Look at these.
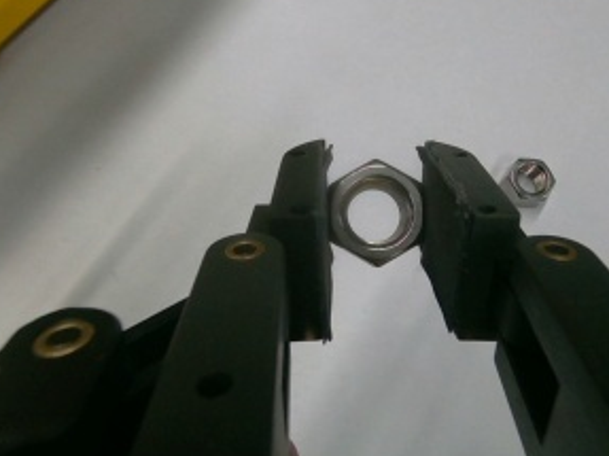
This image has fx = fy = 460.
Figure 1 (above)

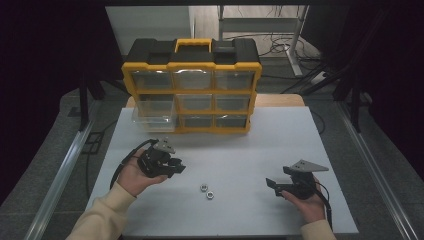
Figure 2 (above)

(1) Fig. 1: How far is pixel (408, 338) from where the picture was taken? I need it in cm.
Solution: 19.9 cm
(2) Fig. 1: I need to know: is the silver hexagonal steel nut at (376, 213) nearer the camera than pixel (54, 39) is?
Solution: Yes
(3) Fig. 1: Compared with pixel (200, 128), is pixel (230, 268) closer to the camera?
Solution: Yes
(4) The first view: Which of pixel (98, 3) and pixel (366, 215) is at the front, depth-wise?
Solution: Pixel (366, 215)
